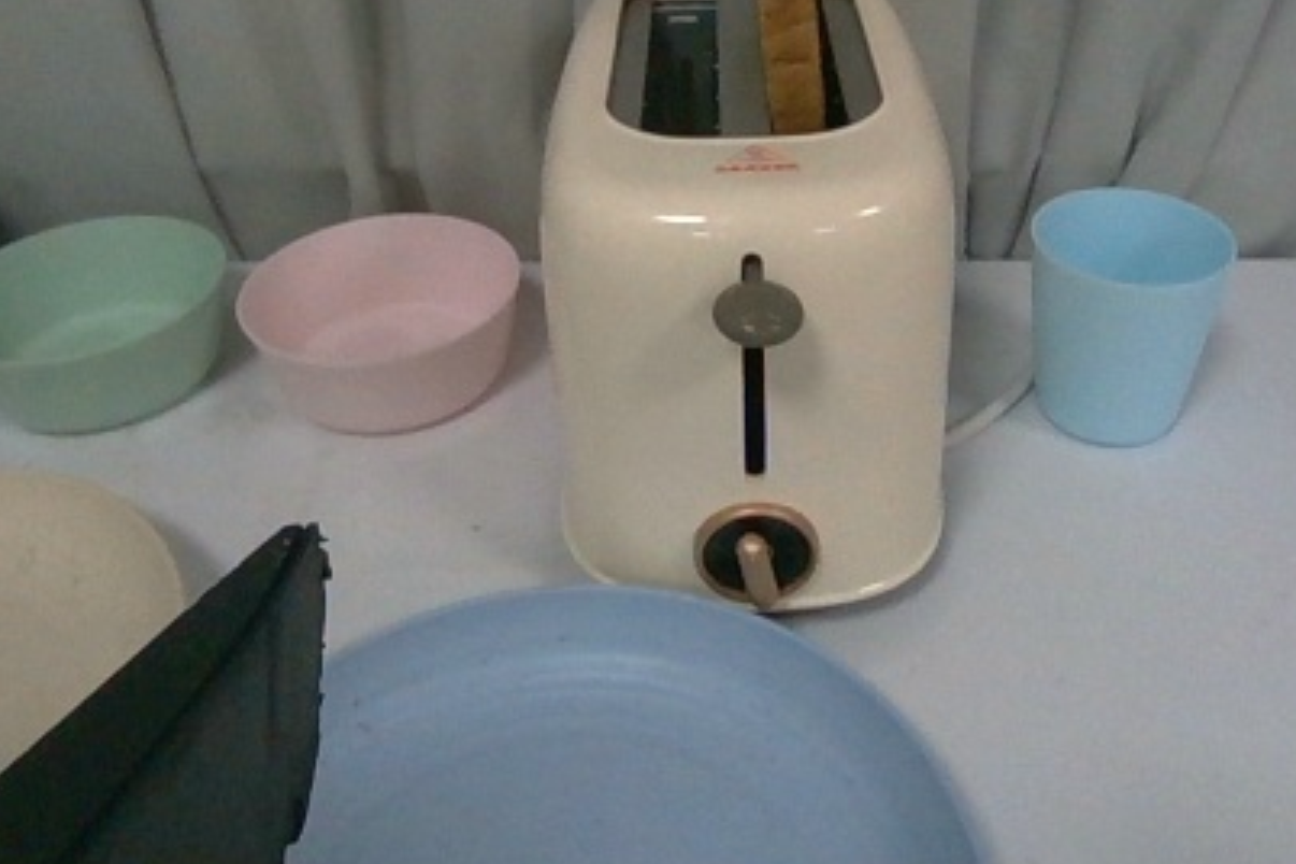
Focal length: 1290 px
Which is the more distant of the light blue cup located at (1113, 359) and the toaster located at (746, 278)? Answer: The light blue cup, it's more distant.
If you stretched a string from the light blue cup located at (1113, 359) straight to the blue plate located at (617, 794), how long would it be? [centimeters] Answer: Roughly 24.0 cm.
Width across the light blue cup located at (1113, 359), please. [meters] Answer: That'd be about 0.065 m.
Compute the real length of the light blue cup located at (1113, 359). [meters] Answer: I'd put the light blue cup located at (1113, 359) at 0.099 m.
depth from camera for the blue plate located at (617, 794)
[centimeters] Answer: Looks like 37.1 cm.
